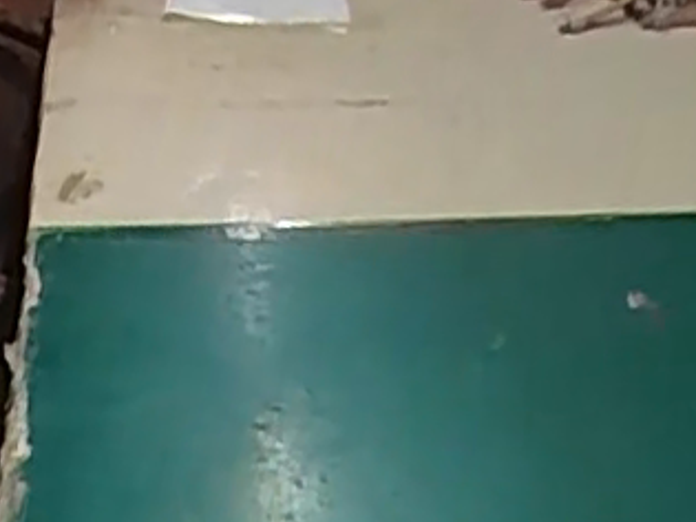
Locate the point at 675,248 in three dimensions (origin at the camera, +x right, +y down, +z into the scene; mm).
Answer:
(128, -5, 505)

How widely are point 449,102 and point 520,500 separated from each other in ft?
1.21

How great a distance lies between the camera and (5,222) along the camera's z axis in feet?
2.83

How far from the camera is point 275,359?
42.9cm

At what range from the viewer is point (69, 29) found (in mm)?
736

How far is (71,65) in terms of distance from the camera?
66.5 centimetres

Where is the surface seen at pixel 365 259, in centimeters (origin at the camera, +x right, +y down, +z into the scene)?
(0.7, 0.0, 48.4)

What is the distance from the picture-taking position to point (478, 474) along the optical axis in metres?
0.38

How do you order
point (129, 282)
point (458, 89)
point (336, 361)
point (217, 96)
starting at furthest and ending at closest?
point (458, 89)
point (217, 96)
point (129, 282)
point (336, 361)

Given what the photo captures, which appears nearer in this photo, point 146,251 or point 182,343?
point 182,343

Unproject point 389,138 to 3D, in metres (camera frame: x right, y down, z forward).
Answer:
(0.021, -0.062, 0.656)

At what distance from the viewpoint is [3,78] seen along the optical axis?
1.06 m

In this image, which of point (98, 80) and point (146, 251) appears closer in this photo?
point (146, 251)

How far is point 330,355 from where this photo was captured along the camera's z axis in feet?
1.42

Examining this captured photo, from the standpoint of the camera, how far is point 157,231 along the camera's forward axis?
0.50 meters

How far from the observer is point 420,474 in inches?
14.73

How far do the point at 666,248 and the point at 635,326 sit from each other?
65 millimetres

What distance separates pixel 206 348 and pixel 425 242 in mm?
108

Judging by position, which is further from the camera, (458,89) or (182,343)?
(458,89)

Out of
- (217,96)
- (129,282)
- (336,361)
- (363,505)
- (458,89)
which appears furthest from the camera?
(458,89)

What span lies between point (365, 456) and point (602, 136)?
415mm

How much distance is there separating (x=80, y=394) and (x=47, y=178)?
161 millimetres

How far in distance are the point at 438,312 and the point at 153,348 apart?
0.329 ft
